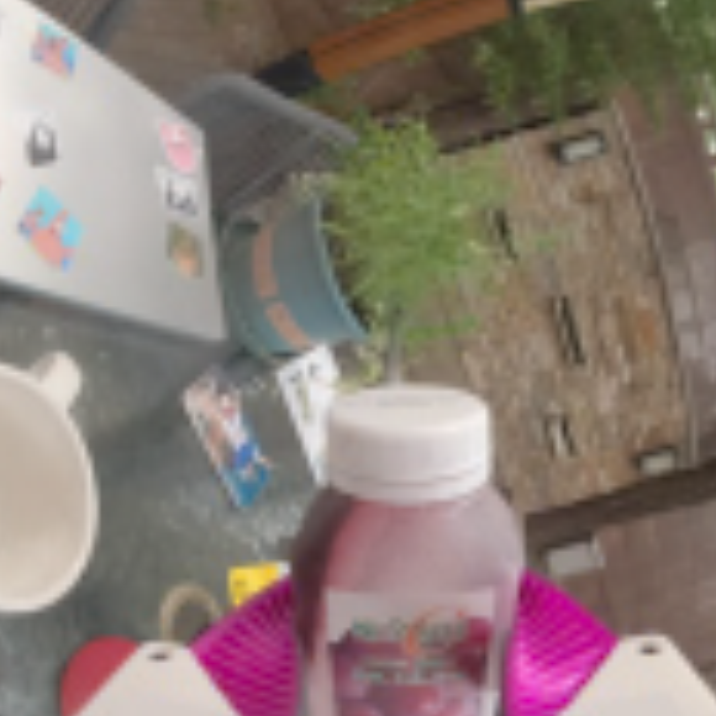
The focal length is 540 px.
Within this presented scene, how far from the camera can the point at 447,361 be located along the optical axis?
356.9cm

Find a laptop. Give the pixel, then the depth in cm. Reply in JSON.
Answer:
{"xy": [40, 151], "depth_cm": 29.1}

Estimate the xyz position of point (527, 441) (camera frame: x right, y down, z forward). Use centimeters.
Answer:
(119.4, 59.5, 366.6)

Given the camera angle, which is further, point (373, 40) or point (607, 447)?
point (607, 447)

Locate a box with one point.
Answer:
(311, 422)

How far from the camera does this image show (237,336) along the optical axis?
0.504m

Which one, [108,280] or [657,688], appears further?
[108,280]

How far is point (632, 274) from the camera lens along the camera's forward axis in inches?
120.86

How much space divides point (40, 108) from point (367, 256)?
29.8cm

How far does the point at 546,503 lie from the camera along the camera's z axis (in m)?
3.829

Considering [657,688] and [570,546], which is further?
[570,546]

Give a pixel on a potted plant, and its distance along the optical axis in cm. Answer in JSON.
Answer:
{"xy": [416, 225], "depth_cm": 45.0}

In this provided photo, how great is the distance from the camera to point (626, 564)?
381.1 centimetres

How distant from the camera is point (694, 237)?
2886 mm

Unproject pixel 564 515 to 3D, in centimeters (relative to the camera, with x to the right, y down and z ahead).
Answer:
(155.0, 120.7, 376.9)

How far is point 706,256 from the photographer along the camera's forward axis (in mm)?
2902

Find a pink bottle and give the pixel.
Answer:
[404,607]

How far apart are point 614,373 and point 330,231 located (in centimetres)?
337.0

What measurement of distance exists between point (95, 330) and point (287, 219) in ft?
0.720

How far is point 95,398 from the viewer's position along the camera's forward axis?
1.065 feet

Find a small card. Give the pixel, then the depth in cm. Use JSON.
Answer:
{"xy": [231, 435], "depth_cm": 45.6}

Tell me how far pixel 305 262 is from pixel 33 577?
34.4 cm
